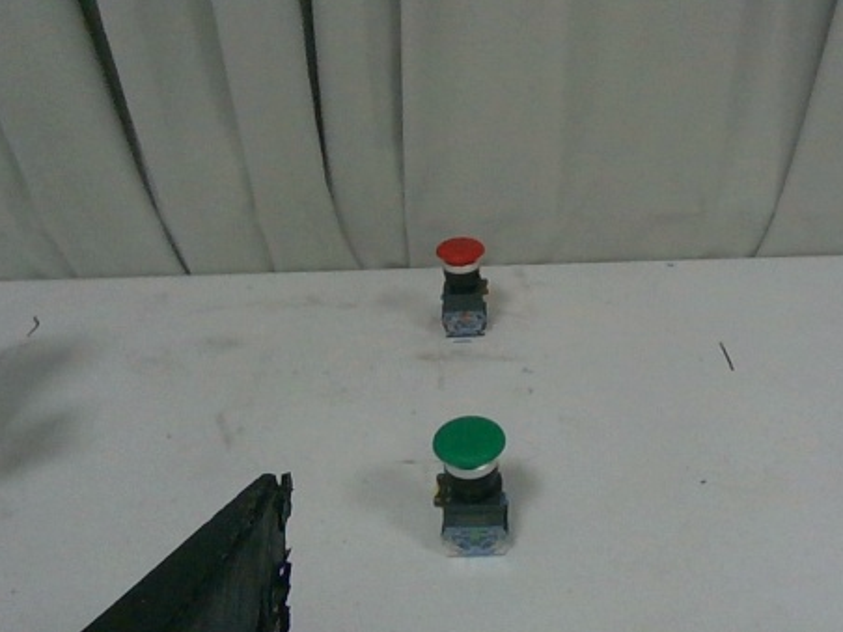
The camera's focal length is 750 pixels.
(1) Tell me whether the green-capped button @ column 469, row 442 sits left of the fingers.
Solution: Yes.
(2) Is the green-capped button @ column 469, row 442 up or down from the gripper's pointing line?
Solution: Down.
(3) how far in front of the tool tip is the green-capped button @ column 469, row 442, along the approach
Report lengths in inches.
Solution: 8.8 in.
